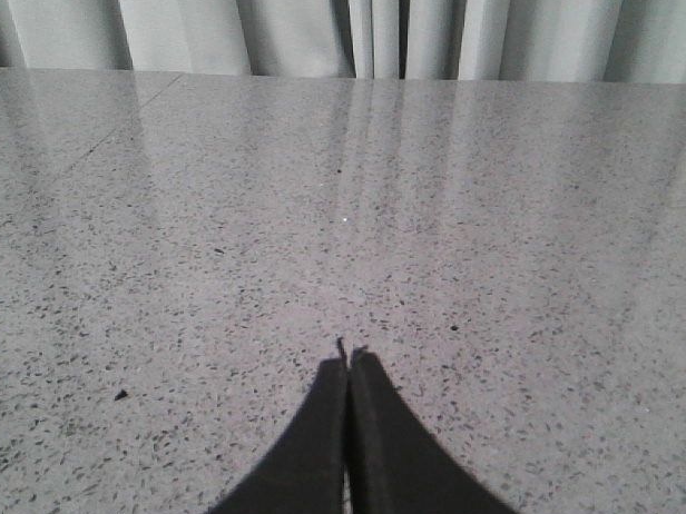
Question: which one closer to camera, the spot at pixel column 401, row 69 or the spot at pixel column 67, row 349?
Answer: Going with the spot at pixel column 67, row 349.

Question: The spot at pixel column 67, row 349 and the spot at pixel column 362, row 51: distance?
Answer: Straight line: 462 millimeters.

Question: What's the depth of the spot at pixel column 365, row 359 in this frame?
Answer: It's 112 millimeters away.

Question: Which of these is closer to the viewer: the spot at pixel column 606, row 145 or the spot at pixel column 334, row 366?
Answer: The spot at pixel column 334, row 366, I think.

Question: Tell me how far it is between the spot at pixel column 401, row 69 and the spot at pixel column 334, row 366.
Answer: Around 554 millimeters.

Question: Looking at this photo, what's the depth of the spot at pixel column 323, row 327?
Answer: Roughly 233 millimeters from the viewpoint.

